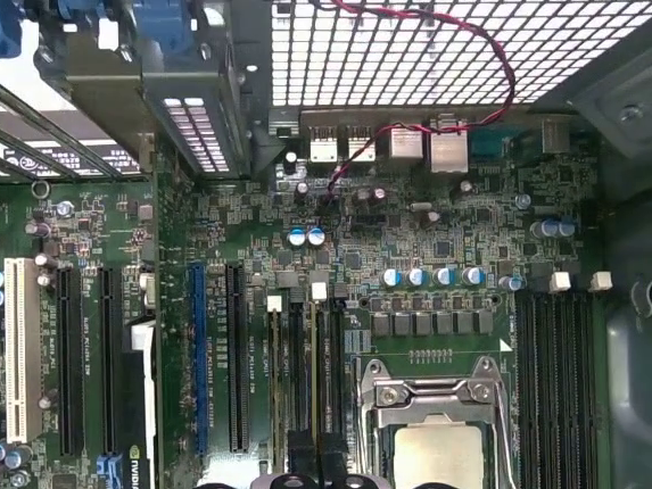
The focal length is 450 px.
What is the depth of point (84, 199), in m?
0.22
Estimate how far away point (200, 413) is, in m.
0.21
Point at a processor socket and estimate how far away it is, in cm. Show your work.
Pixel: (437, 439)
Opposite edges: (360, 437), (510, 432)
Span in the image = sqrt((510 - 360)**2 + (437 - 432)**2) = 150 px
True span ~ 7.6 cm
Depth = focal length * true span / span in the image = 450 * 7.6 / 150 = 22.8 cm
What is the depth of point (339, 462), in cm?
13.2
